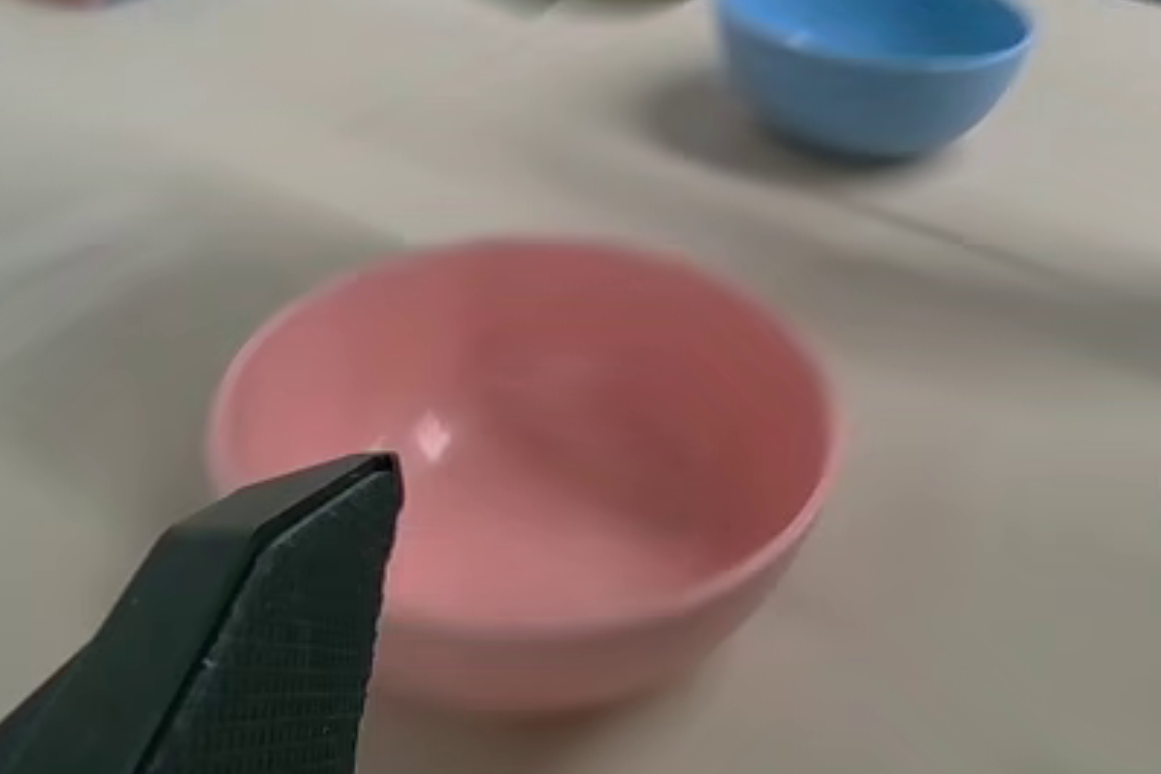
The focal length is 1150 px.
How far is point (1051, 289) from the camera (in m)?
0.403
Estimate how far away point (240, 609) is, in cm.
6.9
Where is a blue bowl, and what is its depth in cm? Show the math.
Pixel: (920, 77)
Endpoints: (728, 58), (1022, 58)
Size in pixels = 1022 − 728 = 294 px
True size ≈ 11.6 cm
Distance = focal length × true size ÷ size in pixels = 1150 × 11.6 ÷ 294 = 45.4 cm
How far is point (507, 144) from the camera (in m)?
0.462
